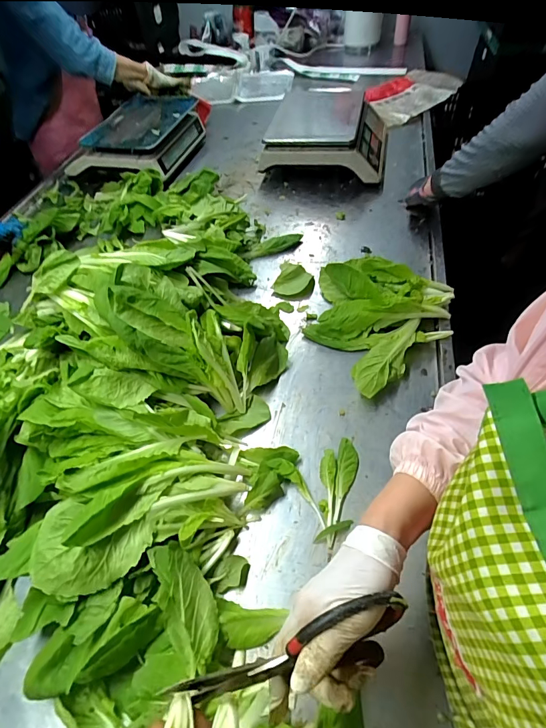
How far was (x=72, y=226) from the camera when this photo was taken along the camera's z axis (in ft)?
3.02

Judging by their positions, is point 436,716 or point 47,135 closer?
point 436,716

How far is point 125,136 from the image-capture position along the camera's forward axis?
3.430ft

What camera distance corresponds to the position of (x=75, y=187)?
1116 millimetres

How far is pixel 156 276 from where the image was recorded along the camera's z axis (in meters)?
0.61

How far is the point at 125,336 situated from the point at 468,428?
16.87 inches

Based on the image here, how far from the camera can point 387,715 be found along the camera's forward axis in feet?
1.24

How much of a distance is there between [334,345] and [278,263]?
0.25m

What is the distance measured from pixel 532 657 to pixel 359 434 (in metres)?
0.39

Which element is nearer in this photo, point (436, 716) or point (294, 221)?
point (436, 716)

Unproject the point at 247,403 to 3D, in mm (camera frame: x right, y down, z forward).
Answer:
(-40, 63, 607)

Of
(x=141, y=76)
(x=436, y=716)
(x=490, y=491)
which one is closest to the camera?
(x=490, y=491)

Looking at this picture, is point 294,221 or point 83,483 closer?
point 83,483

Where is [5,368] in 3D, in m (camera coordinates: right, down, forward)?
(-0.445, 0.007, 0.633)

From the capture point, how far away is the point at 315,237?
85.5 cm

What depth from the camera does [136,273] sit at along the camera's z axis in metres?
0.55

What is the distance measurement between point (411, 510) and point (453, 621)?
0.09 meters

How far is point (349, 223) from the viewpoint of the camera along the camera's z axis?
2.890 feet

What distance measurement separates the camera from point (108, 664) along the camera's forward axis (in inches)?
15.33

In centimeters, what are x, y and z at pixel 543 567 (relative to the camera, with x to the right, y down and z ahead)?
(13.4, 10.1, 18.9)

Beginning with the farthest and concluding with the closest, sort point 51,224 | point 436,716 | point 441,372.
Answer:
point 51,224
point 441,372
point 436,716

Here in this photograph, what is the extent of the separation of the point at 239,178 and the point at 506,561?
1.09 metres

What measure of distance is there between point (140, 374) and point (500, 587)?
1.568ft
